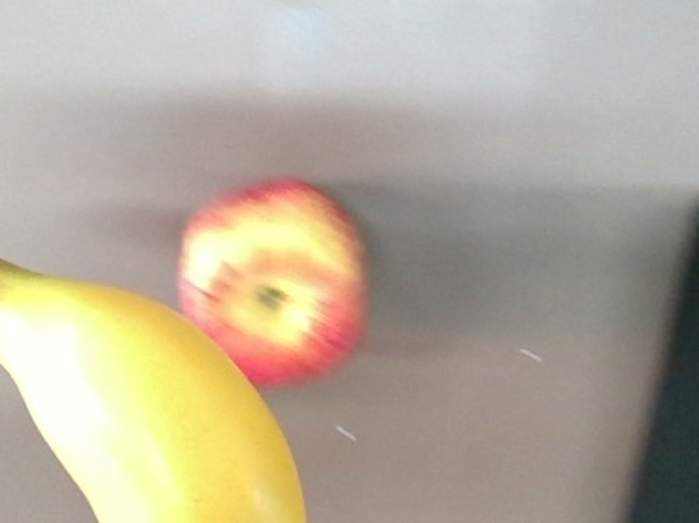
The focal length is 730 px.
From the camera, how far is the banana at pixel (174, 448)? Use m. That's 0.131 m.
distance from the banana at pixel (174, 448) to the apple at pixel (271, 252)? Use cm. Roughly 12.7 cm.
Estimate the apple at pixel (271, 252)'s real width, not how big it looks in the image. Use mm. Just about 65 mm.
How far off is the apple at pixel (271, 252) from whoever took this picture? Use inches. Maybe 9.7 in.
